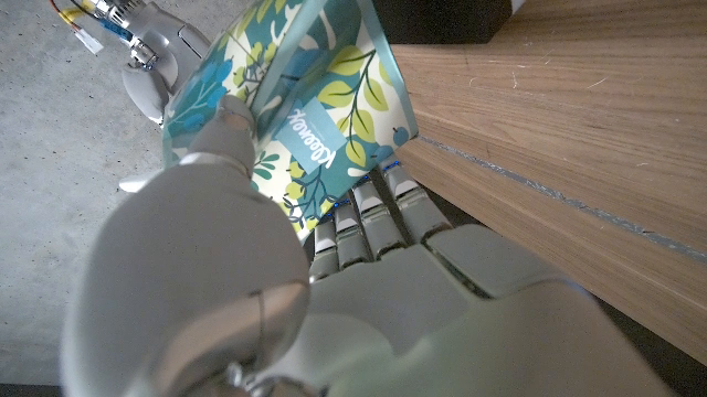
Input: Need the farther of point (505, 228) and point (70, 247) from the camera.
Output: point (70, 247)
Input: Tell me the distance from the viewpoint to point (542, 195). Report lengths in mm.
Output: 374 millimeters
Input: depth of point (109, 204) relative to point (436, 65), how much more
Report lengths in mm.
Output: 486 millimeters
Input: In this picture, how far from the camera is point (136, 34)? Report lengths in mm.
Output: 301 millimeters
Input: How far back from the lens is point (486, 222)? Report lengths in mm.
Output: 616 millimeters
